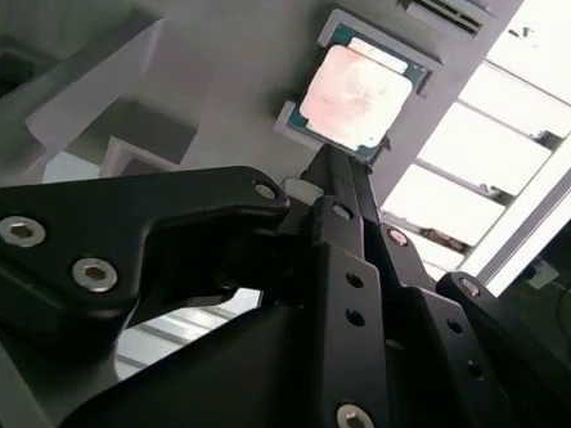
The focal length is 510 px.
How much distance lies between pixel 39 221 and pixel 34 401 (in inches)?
1.01

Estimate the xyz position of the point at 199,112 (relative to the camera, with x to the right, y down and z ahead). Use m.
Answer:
(-0.044, -0.052, 0.262)

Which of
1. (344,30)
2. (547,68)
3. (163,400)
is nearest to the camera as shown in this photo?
(163,400)

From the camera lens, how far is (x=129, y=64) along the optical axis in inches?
8.72

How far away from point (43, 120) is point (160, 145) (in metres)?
0.095

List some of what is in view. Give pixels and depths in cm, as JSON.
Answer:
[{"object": "cpu", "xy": [351, 95], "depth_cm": 23.6}]

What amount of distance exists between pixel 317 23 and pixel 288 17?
0.53 inches

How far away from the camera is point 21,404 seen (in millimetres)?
66

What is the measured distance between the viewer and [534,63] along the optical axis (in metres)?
0.242

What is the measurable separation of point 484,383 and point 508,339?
0.026 meters

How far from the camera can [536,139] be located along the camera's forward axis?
26.4 centimetres

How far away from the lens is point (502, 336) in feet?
0.338

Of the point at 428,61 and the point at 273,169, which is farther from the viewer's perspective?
the point at 273,169

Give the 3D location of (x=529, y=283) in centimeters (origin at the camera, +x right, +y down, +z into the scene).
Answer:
(65.5, 18.6, 134.5)

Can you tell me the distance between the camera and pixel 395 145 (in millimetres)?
264

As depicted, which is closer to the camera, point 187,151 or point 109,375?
point 109,375

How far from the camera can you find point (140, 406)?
0.062 metres

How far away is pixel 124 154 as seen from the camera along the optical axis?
24.1 centimetres
